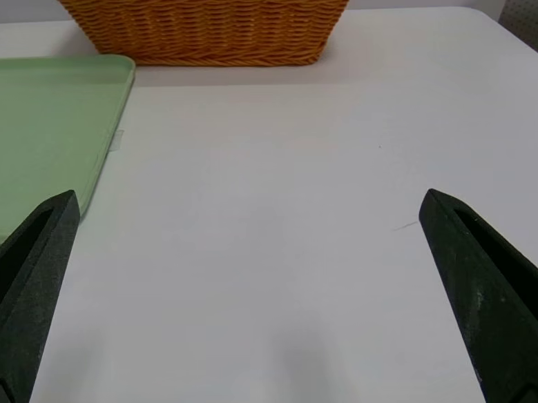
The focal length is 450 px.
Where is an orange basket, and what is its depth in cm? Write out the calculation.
Location: (206, 20)
Edge pixels: (74, 19), (338, 19)
Size in the image = 338 - 74 = 264 px
Physical size ≈ 24.0 cm
Distance = focal length * physical size / size in the image = 450 * 24.0 / 264 = 40.9 cm
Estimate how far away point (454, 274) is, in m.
0.102
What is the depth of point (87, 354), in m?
0.210
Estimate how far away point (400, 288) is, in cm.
23.0
